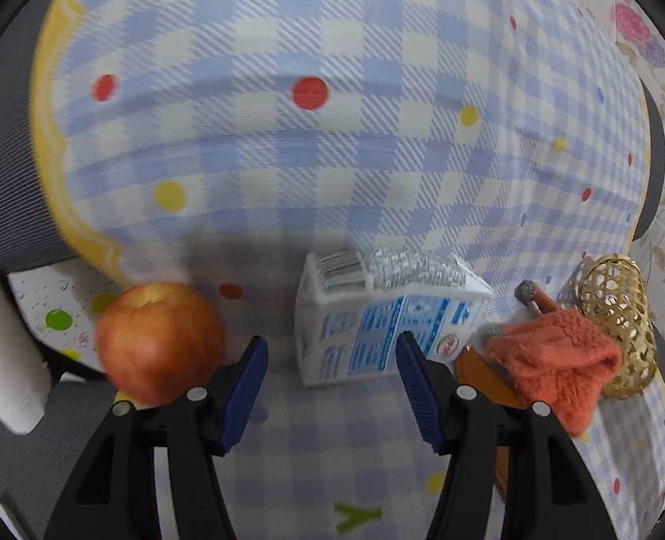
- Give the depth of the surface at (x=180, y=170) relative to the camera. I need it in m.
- Estimated at 0.091 metres.
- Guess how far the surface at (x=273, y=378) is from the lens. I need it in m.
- The depth is 0.154 metres.
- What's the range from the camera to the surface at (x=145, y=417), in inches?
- The surface at (x=145, y=417) sits about 2.5 inches away.
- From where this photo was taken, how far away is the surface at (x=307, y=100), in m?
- About 0.083 metres.
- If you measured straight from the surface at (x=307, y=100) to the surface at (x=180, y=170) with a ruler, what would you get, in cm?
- Roughly 5.6 centimetres.
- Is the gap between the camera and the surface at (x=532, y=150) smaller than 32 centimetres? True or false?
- True
